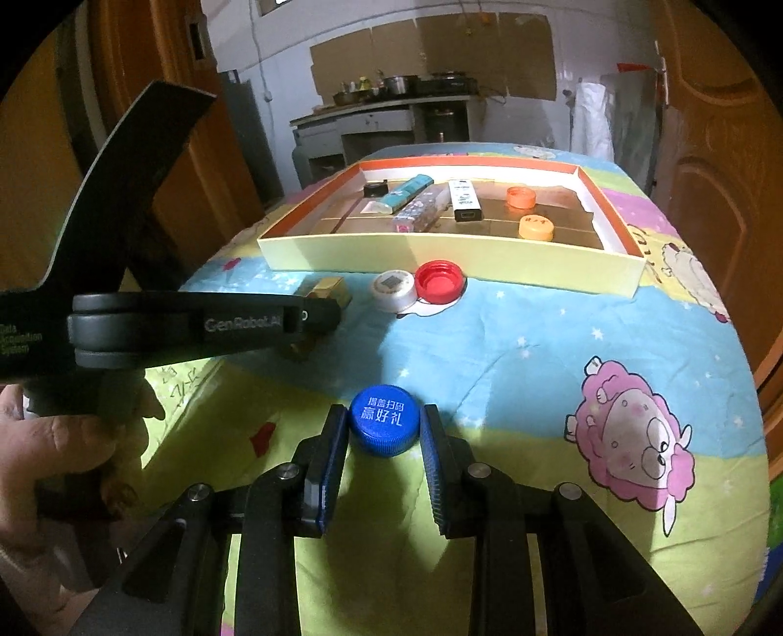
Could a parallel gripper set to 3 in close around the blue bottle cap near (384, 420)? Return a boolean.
true
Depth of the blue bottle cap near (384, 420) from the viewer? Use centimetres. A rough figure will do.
12 cm
